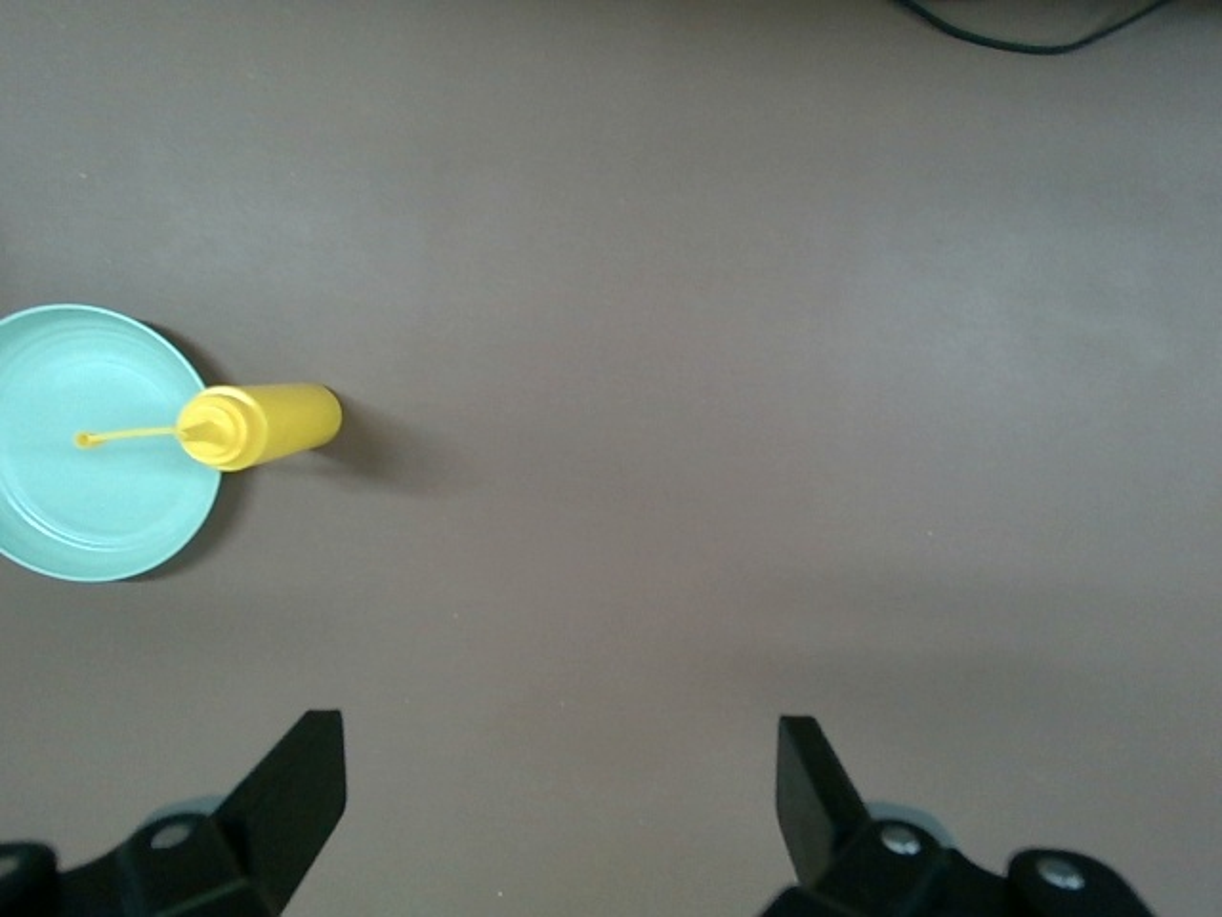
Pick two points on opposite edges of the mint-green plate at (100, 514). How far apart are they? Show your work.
Real span ≈ 19.3 cm
Edge pixels: (109, 312), (109, 579)
Span in pixels = 579 - 312 = 267 px
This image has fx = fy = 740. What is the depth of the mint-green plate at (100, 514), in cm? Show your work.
Distance from the camera = focal length × real span / span in pixels = 740 × 19.3 / 267 = 53.5 cm
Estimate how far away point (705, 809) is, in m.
0.588
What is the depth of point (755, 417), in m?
0.552
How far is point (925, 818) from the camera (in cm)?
59.3
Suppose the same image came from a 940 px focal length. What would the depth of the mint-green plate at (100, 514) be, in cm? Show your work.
Distance from the camera = focal length × real span / span in pixels = 940 × 19.3 / 267 = 67.9 cm
